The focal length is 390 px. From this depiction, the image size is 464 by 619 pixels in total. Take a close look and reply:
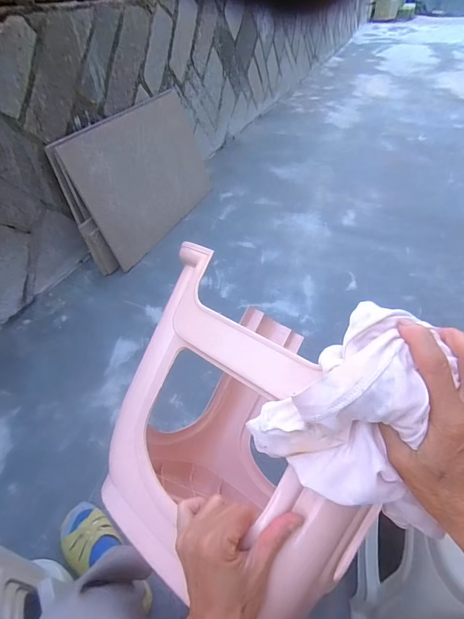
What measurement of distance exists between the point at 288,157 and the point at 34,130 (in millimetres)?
1356

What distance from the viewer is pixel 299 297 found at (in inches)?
48.82

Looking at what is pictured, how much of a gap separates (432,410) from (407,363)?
34mm

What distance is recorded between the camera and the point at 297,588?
322 millimetres

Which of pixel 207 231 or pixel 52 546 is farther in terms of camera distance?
pixel 207 231

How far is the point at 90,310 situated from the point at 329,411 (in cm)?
105.1

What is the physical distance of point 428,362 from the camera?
0.26 metres

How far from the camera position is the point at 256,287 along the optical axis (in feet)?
4.20

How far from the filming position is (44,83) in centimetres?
109.1

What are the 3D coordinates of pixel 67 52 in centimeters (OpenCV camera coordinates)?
(-48.5, -75.8, 113.6)

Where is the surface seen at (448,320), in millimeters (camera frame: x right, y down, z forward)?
(650, 34, 1157)

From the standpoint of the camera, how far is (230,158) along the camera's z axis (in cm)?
206.3

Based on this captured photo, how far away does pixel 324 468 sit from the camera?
0.29 m

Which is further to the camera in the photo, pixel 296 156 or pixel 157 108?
pixel 296 156

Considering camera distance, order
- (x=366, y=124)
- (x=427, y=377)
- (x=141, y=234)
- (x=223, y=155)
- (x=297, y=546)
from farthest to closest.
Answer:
1. (x=366, y=124)
2. (x=223, y=155)
3. (x=141, y=234)
4. (x=297, y=546)
5. (x=427, y=377)

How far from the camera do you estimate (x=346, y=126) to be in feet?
7.74

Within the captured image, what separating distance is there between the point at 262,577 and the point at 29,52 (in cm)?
128.5

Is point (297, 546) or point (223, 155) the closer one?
point (297, 546)

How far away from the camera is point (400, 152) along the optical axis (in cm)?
210.4

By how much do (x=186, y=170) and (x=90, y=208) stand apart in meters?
0.53

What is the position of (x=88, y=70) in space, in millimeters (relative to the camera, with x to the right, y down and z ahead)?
(-452, -755, 1217)

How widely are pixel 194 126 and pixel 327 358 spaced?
183.3cm

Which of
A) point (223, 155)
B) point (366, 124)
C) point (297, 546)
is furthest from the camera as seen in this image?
point (366, 124)
